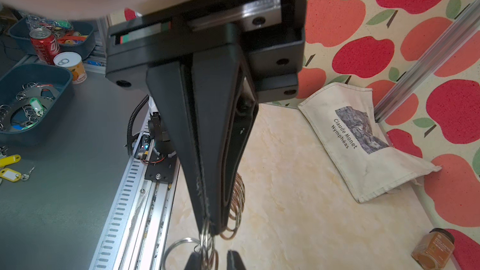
The spice jar at (432, 252) and the yellow-tagged key at (11, 159): distance?
[A] 73.2 inches
[B] 21.3 inches
[C] 11.5 inches
[D] 39.5 inches
D
Give me the longest visible dimension of the spice jar.
[A] 2.6 inches
[B] 4.4 inches
B
